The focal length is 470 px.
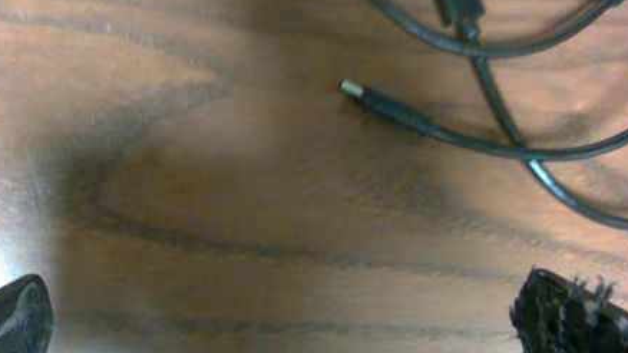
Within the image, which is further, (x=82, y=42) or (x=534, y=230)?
(x=534, y=230)

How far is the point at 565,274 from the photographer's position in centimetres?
17.4

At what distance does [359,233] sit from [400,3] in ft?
0.26

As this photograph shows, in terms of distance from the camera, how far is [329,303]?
145mm

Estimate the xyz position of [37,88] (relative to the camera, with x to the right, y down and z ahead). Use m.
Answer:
(-0.076, -0.024, 0.121)

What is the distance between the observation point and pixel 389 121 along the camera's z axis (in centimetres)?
15.4

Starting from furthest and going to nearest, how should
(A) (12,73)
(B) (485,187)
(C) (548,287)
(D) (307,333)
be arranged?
(B) (485,187) → (D) (307,333) → (A) (12,73) → (C) (548,287)

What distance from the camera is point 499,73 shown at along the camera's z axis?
0.557 ft

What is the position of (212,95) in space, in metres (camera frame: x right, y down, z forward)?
(-0.030, -0.024, 0.136)

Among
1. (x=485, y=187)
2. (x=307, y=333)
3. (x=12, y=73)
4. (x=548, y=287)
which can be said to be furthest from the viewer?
(x=485, y=187)

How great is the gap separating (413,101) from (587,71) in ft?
0.25

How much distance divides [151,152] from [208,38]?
0.04 meters

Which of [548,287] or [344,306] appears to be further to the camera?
[344,306]

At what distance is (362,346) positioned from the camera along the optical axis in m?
0.15

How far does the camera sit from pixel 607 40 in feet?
0.61

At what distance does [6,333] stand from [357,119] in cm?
11.0

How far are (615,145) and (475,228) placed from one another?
56mm

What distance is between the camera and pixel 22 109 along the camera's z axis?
0.12 m

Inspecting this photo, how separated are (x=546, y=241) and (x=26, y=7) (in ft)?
0.60

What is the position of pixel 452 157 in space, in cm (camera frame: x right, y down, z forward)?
(4.6, -0.7, 16.2)

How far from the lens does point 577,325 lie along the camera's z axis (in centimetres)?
8.2

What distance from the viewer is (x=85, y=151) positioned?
12.4 cm

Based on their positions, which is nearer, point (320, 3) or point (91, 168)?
point (91, 168)
